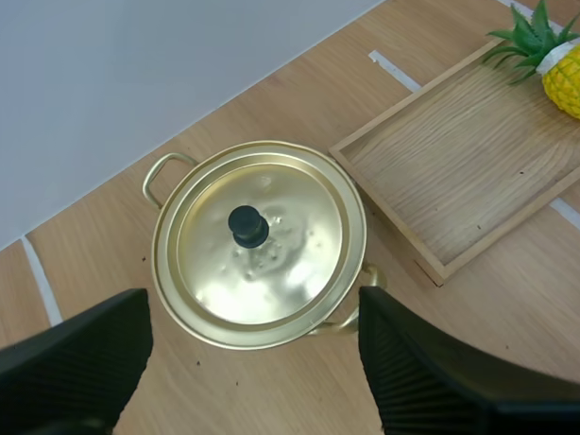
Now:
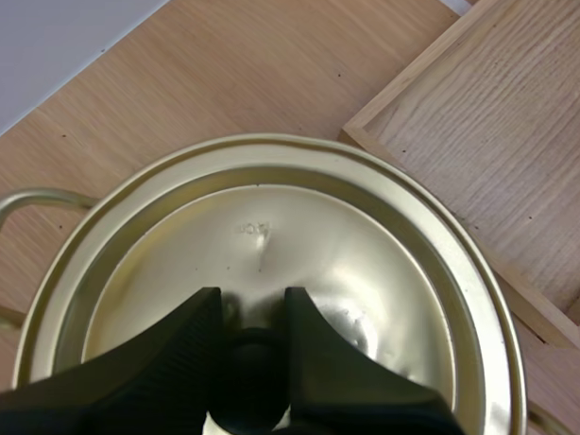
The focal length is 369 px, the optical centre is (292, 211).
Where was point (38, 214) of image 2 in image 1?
[169, 184]
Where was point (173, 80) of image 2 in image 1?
[248, 124]
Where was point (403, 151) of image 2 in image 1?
[365, 167]
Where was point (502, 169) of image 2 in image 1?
[423, 181]
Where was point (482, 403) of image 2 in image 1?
[346, 260]
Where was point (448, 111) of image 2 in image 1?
[396, 147]
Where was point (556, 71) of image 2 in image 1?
[470, 129]
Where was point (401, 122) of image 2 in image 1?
[366, 151]
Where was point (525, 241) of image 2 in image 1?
[430, 223]
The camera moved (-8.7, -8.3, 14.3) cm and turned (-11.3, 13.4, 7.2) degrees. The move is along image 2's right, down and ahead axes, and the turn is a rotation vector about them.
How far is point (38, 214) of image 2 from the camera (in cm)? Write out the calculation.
In image 1: (169, 184)
Lens distortion: small
Without the rotation = (169, 184) rotated by (11.3, -13.4, -7.2) degrees = (49, 125)
Shift in y = 125 − 214 = -89 px
Pixels from centre = 125 − 211 = -86 px
Depth = (focal length × move down − pixels from centre × move ahead) ÷ shift = (369 × (-8.3) − (-86) × 14.3) ÷ (-89) = (-3062.7 − (-1229.8)) ÷ (-89) = -1832.9 ÷ (-89) = 20.6 cm
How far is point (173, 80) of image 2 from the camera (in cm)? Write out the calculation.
In image 1: (248, 124)
Lens distortion: small
Without the rotation = (248, 124) rotated by (11.3, -13.4, -7.2) degrees = (132, 47)
Shift in x = 132 − 173 = -41 px
Pixels from centre = 132 − 292 = -160 px
Depth = (focal length × move right − pixels from centre × move ahead) ÷ shift = (369 × (-8.7) − (-160) × 14.3) ÷ (-41) = (-3210.3 − (-2288)) ÷ (-41) = -922.3 ÷ (-41) = 22.5 cm
